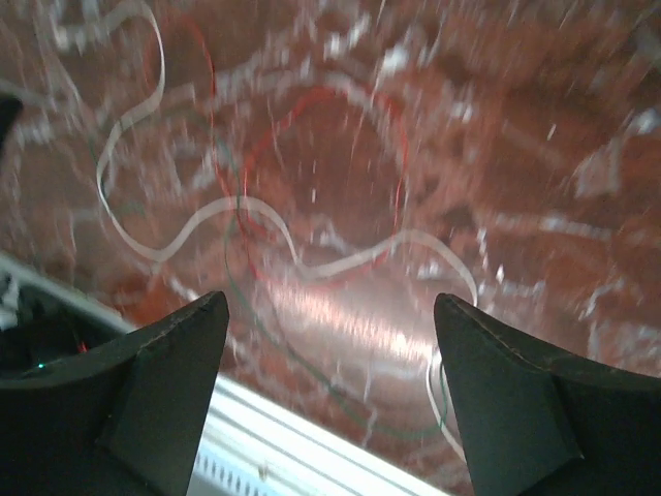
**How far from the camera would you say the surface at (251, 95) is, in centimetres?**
36.0 cm

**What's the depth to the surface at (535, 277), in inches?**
11.4 in

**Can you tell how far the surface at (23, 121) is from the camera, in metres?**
0.491 m

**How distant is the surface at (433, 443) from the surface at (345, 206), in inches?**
8.3 in

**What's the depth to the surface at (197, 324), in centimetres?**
11.5 cm

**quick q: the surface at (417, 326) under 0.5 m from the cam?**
yes

